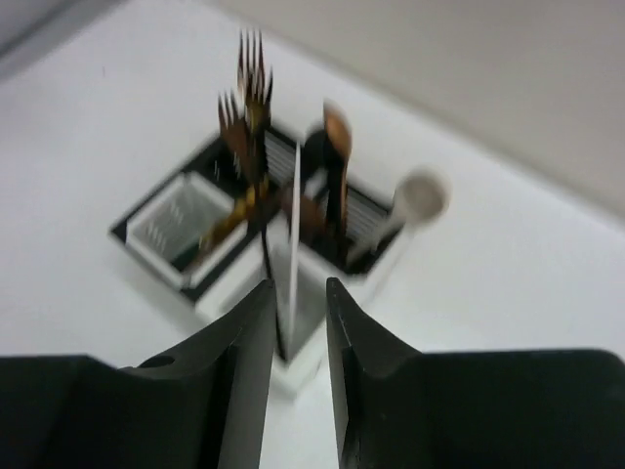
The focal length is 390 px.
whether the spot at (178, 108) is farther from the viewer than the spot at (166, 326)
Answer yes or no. Yes.
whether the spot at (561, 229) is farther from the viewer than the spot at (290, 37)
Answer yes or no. No.
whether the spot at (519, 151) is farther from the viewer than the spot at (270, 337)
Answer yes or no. Yes.
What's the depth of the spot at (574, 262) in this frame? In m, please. ~0.484 m.
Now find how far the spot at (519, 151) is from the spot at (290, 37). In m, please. ~0.382 m.
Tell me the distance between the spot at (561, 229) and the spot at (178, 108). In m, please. ~0.552 m.
